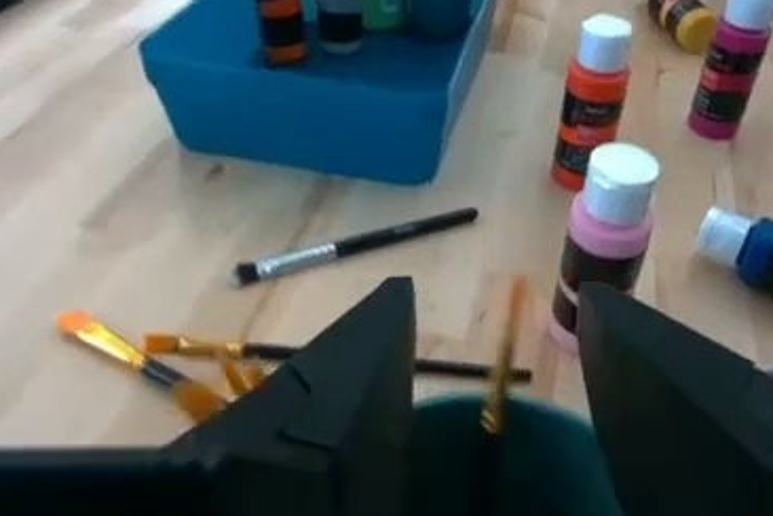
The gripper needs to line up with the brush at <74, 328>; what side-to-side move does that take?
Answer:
left: 177 mm
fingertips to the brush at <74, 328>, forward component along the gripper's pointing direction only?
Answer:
175 mm
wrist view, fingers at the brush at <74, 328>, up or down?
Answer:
down
